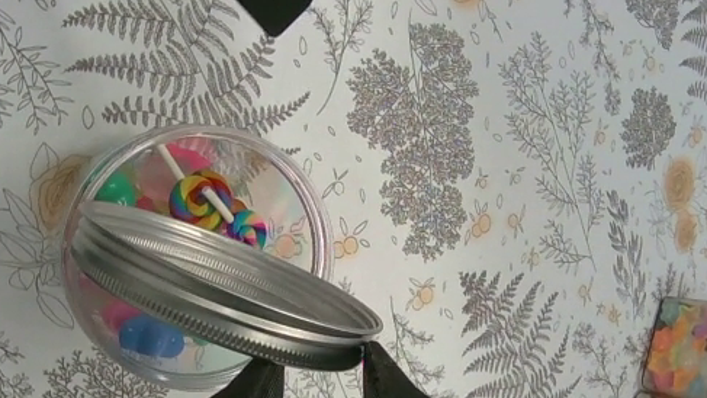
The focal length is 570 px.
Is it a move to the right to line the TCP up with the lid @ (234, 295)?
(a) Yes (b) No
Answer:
b
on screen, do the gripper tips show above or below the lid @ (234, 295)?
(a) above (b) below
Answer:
b
